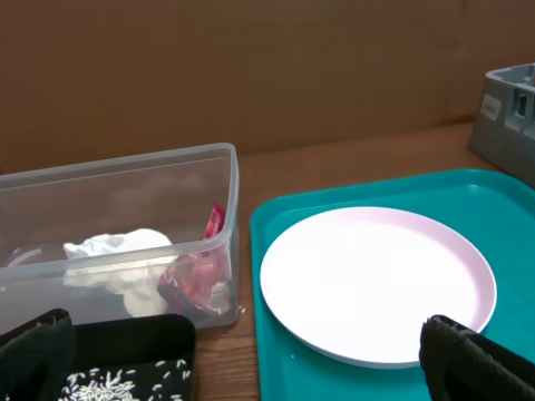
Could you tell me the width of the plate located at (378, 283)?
about 18.0 centimetres
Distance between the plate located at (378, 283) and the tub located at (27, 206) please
about 39.9 centimetres
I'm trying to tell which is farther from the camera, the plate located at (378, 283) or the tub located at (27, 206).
the tub
